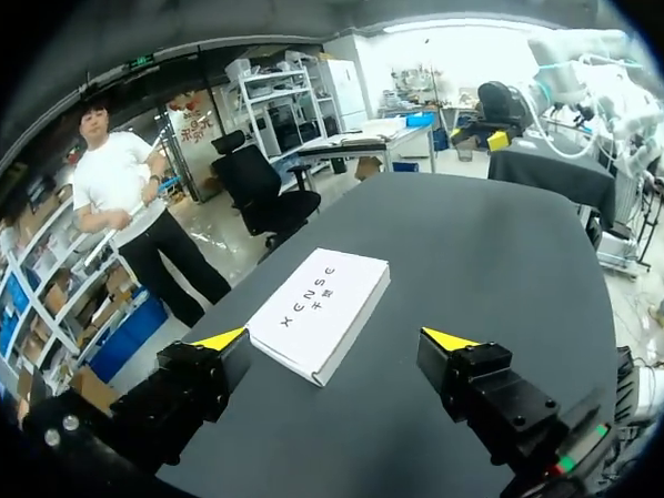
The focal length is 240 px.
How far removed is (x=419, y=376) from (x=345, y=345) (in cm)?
10.2

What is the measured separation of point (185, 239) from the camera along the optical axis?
3.801ft

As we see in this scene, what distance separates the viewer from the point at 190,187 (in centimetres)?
259.2

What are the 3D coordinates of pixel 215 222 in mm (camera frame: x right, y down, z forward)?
(-1672, -388, 3068)

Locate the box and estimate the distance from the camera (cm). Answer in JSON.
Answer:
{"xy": [320, 312], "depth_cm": 30.9}

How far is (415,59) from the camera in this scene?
3.151 metres

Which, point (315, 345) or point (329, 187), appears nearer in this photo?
point (315, 345)

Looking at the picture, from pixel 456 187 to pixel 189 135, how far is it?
9.574ft

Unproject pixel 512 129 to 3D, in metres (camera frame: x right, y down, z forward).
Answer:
(0.321, -0.216, 0.282)

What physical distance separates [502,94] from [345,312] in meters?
0.485

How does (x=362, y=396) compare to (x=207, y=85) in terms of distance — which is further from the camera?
(x=207, y=85)

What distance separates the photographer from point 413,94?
3.643 m

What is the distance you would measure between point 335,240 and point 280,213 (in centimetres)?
113.8

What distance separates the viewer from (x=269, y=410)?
0.239 meters

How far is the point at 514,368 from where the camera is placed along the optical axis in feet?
0.620

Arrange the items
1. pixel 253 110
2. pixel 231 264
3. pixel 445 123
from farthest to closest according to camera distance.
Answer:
pixel 445 123
pixel 253 110
pixel 231 264

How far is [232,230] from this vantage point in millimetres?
2673

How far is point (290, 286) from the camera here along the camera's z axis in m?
0.368
